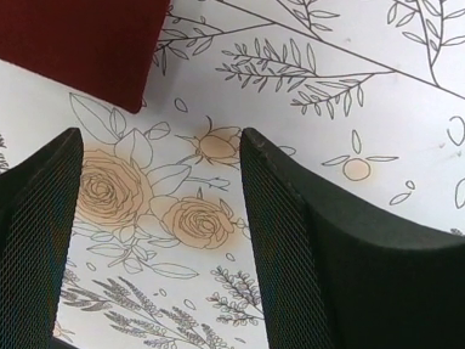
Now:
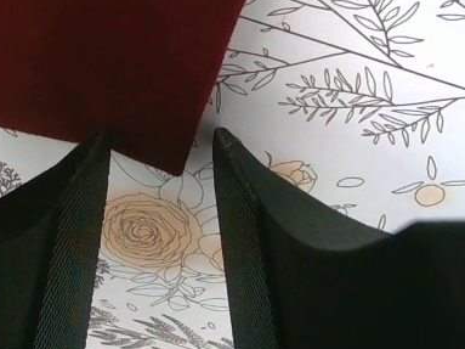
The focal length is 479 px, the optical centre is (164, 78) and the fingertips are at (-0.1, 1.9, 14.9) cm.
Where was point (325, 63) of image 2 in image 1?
[255, 33]
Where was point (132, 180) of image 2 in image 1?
[91, 136]
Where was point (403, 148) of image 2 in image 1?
[329, 120]
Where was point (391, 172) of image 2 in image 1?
[320, 143]
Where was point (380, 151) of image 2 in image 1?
[308, 121]
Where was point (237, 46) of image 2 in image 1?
[179, 13]
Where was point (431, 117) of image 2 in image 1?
[352, 90]
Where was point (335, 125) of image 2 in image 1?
[267, 94]
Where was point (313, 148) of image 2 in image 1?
[249, 115]
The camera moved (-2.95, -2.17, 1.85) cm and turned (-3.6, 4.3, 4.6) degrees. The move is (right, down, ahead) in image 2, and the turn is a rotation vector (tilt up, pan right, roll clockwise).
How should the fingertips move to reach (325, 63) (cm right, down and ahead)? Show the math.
Match in image 1: (255, 33)
Lens distortion: small
Without the rotation = (255, 33) rotated by (3.6, -4.3, -4.6) degrees = (214, -3)
Disparity in x = 214 - 325 = -111 px
Pixels from centre = 214 - 164 = 50 px
Depth = (focal length · move right - pixels from centre · move ahead) / disparity = (479 · (-2.95) - 50 · 1.85) / (-111) = (-1413.05 - 92.5) / (-111) = -1505.55 / (-111) = 13.6 cm
Right of the camera = (x - centre x) · depth / focal length = (325 - 164) · 13.6 / 479 = 4.6 cm
Down from the camera = (y - centre y) · depth / focal length = (63 - 78) · 13.6 / 479 = -0.4 cm
From the fingertips = (right, down, depth) - fingertips = (4.6, -0.4, 13.6) - (-0.1, 1.9, 14.9) = (4.7, -2.3, -1.3) cm
Would the fingertips close on that exact spot? no
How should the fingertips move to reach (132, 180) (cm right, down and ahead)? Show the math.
Match in image 1: (91, 136)
Lens distortion: small
Without the rotation = (91, 136) rotated by (3.6, -4.3, -4.6) degrees = (58, 113)
Disparity in x = 58 - 132 = -74 px
Pixels from centre = 58 - 164 = -106 px
Depth = (focal length · move right - pixels from centre · move ahead) / disparity = (479 · (-2.95) - (-106) · 1.85) / (-74) = (-1413.05 - (-196.1)) / (-74) = -1216.95 / (-74) = 16.4 cm
Right of the camera = (x - centre x) · depth / focal length = (132 - 164) · 16.4 / 479 = -1.1 cm
Down from the camera = (y - centre y) · depth / focal length = (180 - 78) · 16.4 / 479 = 3.5 cm
From the fingertips = (right, down, depth) - fingertips = (-1.1, 3.5, 16.4) - (-0.1, 1.9, 14.9) = (-1.0, 1.6, 1.5) cm
Would the fingertips close on that exact spot? no
